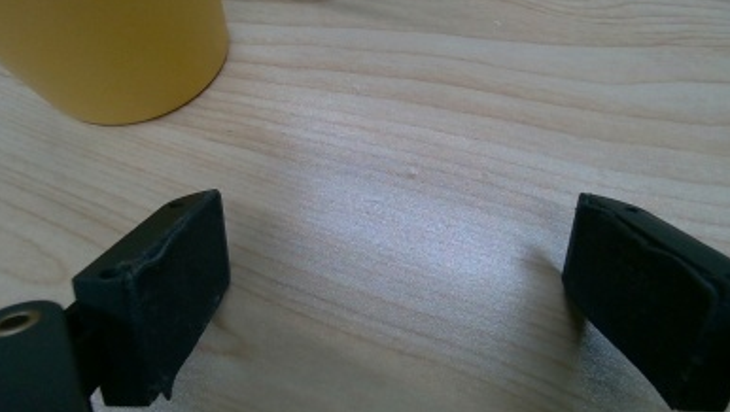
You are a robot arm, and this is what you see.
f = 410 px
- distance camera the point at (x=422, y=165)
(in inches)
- About 4.5 in
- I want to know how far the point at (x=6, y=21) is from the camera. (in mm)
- About 83 mm
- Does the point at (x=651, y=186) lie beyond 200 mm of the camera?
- No
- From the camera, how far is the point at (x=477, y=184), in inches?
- About 4.4 in
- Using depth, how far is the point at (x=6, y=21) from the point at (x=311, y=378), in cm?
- About 9.8 cm
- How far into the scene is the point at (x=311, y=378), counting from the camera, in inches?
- About 3.6 in
